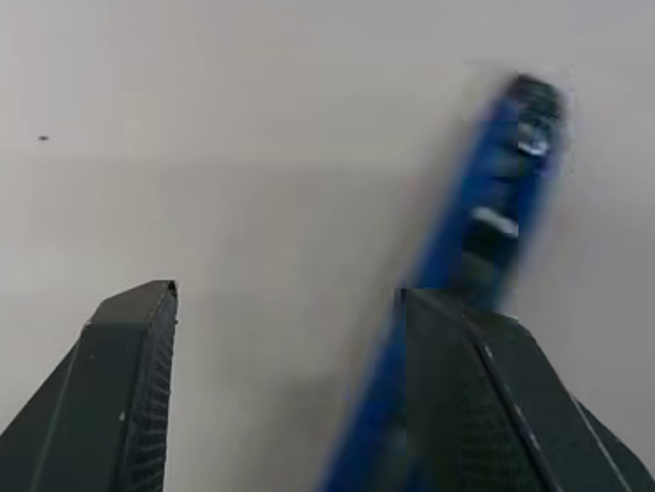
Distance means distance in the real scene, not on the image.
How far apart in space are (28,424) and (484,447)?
46 mm

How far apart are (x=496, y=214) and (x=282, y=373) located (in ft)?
0.156

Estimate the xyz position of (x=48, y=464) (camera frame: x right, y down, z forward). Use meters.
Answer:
(-0.026, 0.020, 0.060)

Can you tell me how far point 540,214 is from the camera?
138 millimetres

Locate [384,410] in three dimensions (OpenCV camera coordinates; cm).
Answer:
(0.9, 2.6, 11.2)

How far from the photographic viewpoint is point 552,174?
0.462 feet

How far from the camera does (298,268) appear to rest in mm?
135

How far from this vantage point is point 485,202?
0.128 meters

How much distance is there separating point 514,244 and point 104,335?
0.256 feet

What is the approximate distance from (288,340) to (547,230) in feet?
0.175

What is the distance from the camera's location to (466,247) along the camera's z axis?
0.124 metres

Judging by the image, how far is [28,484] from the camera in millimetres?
59

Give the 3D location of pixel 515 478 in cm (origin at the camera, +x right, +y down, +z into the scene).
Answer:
(1.8, 2.2, 6.7)

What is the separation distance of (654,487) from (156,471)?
5.0 centimetres

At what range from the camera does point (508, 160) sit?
13.1 cm

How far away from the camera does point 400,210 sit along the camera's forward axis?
5.48 inches

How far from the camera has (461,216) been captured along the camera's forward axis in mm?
127
